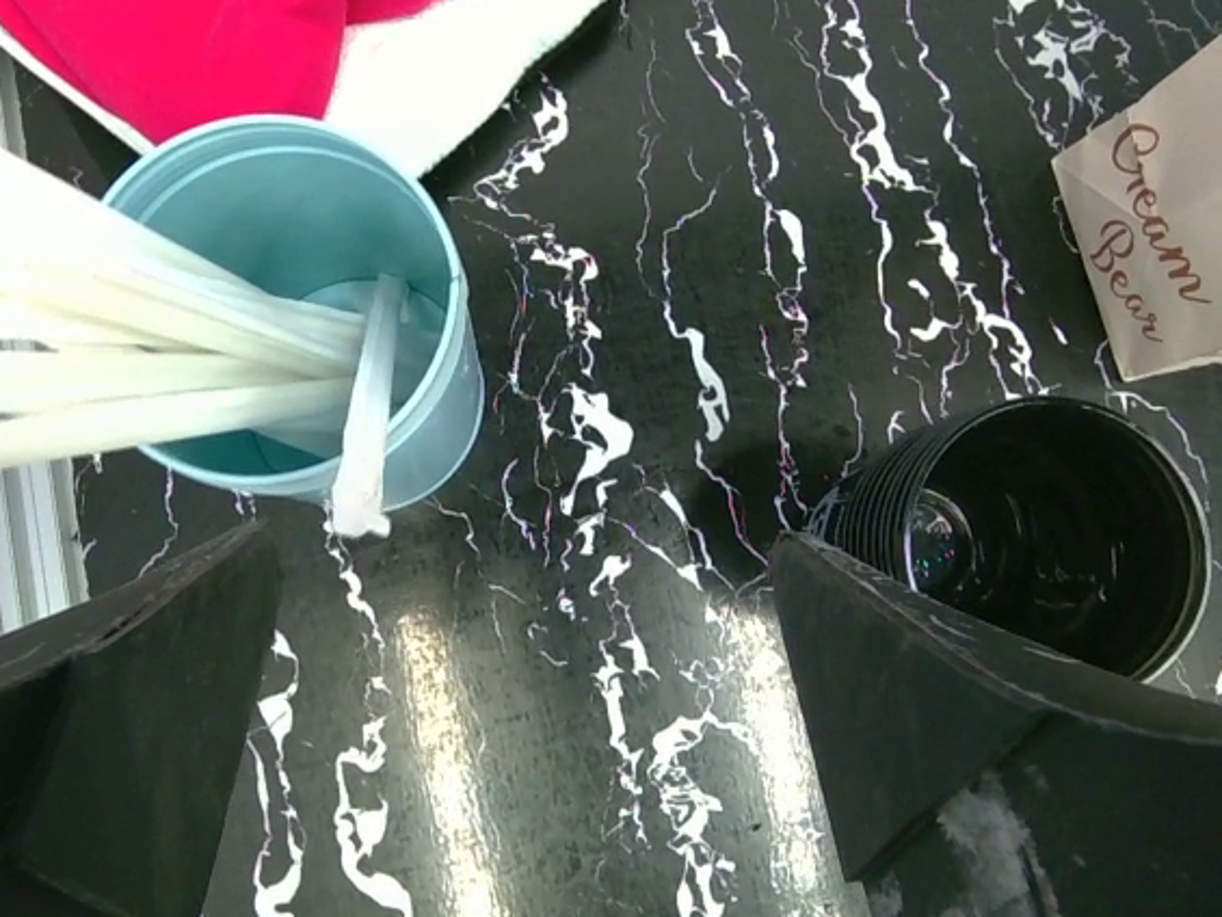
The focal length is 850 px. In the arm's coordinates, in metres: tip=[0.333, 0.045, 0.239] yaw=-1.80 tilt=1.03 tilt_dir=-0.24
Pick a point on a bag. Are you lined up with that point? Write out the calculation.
Bag: at (1147, 180)
Going straight down, the gripper lands at: (528, 568)
Error right in the picture: about 0.253 m
Error up in the picture: about 0.160 m
Picture right, in the arm's axes = (cos(yaw), sin(yaw)) = (cos(-1.80), sin(-1.80)) = (-0.227, -0.974)
Picture up, in the arm's axes = (-sin(yaw), cos(yaw)) = (0.974, -0.227)
Move = error right * picture right + error up * picture up = 0.253 * (-0.227, -0.974) + 0.160 * (0.974, -0.227) = (0.098, -0.283) m
New position = tip + move = (0.333, 0.045) + (0.098, -0.283) = (0.431, -0.238) m
Distance to move = sqrt(0.098^2 + (-0.283)^2) = 0.299 m
Lined up (within 0.02 m)? 0.299 >= 0.02, so no
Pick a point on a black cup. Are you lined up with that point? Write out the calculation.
Black cup: at (1037, 515)
Going straight down, the gripper lands at: (528, 568)
Error right in the picture: about 0.180 m
Error up in the picture: about 0.019 m
Picture right, in the arm's axes = (cos(yaw), sin(yaw)) = (cos(-1.80), sin(-1.80)) = (-0.227, -0.974)
Picture up, in the arm's axes = (-sin(yaw), cos(yaw)) = (0.974, -0.227)
Move = error right * picture right + error up * picture up = 0.180 * (-0.227, -0.974) + 0.019 * (0.974, -0.227) = (-0.022, -0.180) m
New position = tip + move = (0.333, 0.045) + (-0.022, -0.180) = (0.311, -0.135) m
Distance to move = sqrt((-0.022)^2 + (-0.180)^2) = 0.181 m
Lined up (within 0.02 m)? 0.181 >= 0.02, so no
